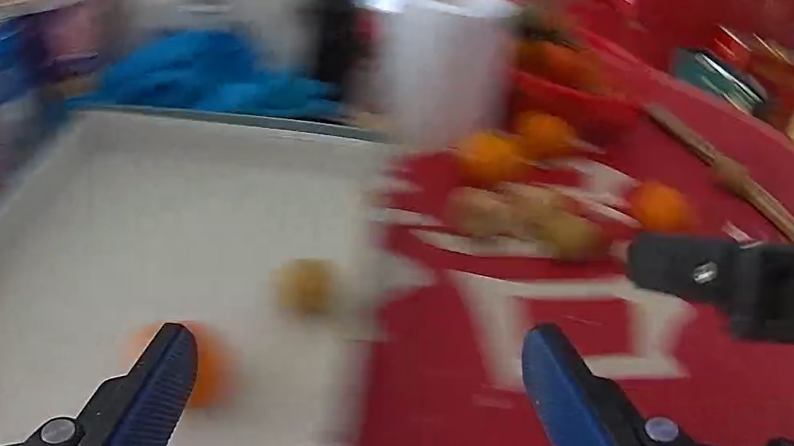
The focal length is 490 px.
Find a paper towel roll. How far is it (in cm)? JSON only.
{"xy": [448, 47], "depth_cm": 28.1}
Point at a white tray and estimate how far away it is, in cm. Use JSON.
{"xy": [138, 219], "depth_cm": 25.1}
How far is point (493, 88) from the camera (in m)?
0.312
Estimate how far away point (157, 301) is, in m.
0.210
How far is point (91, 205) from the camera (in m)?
0.257
